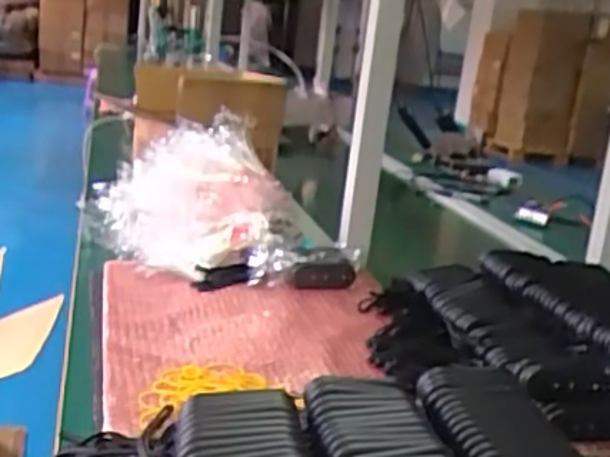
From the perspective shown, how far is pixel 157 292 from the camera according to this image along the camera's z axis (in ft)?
3.597

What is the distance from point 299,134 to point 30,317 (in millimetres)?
1430

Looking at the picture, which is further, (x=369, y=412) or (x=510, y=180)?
(x=510, y=180)

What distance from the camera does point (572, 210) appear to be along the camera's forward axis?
5.906ft

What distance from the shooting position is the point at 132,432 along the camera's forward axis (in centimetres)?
73.5

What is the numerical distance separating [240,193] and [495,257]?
399mm

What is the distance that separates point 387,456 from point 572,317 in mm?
523

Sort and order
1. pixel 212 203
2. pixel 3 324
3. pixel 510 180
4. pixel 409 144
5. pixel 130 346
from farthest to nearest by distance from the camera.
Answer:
1. pixel 409 144
2. pixel 510 180
3. pixel 3 324
4. pixel 212 203
5. pixel 130 346

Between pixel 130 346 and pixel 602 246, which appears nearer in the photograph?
pixel 130 346

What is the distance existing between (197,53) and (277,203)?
5.071ft

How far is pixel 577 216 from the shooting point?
180.6 cm

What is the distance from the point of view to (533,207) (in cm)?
187.0

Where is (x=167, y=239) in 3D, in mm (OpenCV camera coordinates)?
(-204, 16, 1215)

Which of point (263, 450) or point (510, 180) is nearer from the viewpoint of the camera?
point (263, 450)

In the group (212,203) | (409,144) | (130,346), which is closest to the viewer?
(130,346)

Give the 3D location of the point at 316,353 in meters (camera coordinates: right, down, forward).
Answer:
(0.013, 0.146, 0.956)

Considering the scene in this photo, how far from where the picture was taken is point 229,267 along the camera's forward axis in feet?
3.829

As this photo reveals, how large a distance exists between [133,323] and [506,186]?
5.111 ft

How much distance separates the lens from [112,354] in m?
0.893

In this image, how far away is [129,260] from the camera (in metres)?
1.186

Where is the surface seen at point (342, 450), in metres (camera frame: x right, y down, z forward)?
(0.028, 0.167, 0.617)

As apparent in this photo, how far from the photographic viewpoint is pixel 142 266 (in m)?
1.161

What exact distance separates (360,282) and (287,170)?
1568mm
